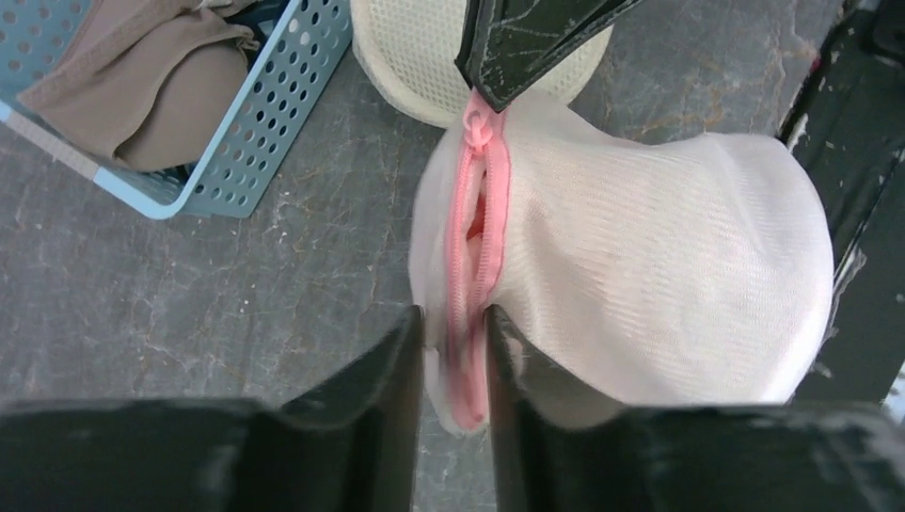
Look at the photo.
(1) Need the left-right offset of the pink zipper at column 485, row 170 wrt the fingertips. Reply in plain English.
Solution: Estimate: 0.9 centimeters right.
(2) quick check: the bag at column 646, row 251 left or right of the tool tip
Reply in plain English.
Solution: Right.
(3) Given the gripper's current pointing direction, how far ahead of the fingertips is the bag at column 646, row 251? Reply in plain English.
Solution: 1.7 centimeters ahead.
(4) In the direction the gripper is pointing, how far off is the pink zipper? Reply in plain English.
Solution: 2.5 centimeters forward.
